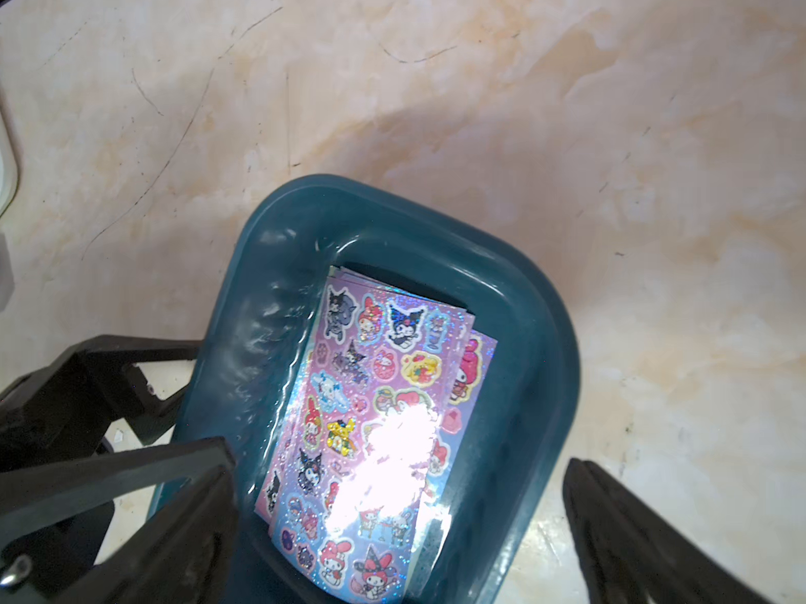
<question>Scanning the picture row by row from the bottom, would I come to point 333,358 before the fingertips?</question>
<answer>no</answer>
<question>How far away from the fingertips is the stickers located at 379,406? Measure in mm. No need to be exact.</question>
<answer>107</answer>
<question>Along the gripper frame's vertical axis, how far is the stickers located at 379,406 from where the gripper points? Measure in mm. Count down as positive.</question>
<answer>60</answer>
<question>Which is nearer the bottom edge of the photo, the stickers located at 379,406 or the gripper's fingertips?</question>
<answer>the gripper's fingertips</answer>
